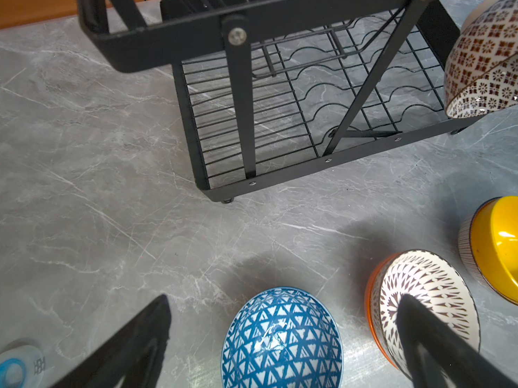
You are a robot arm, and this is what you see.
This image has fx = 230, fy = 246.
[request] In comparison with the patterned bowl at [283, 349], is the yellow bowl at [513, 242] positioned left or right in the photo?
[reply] right
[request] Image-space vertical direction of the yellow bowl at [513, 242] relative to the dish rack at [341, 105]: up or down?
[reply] down
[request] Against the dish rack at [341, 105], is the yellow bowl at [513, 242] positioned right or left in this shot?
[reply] right
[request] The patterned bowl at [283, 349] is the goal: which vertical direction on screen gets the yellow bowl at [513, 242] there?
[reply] down
